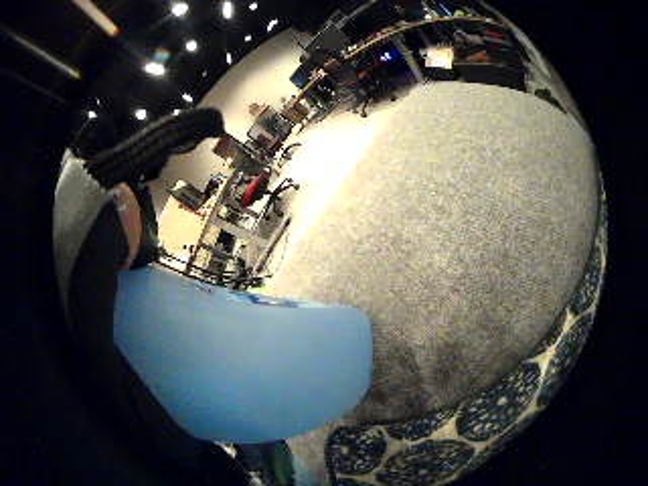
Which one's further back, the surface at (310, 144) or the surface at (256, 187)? the surface at (310, 144)
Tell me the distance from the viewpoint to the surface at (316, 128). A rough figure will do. 2.1 meters
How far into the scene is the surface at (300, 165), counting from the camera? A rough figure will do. 1.8 meters
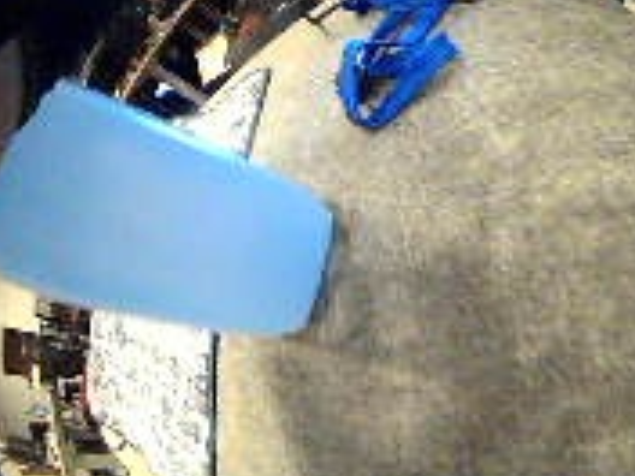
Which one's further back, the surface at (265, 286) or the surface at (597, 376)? the surface at (265, 286)
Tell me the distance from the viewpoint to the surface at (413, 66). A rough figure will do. 0.1 meters
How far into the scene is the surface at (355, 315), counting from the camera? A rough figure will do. 0.1 meters
